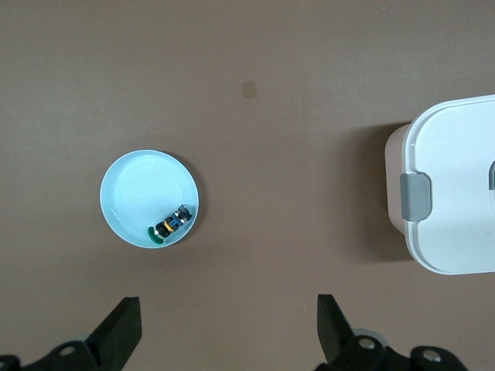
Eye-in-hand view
remaining stroke from the gripper tips to the green-capped switch	367 mm
the green-capped switch side relative to gripper (left/right)	Left
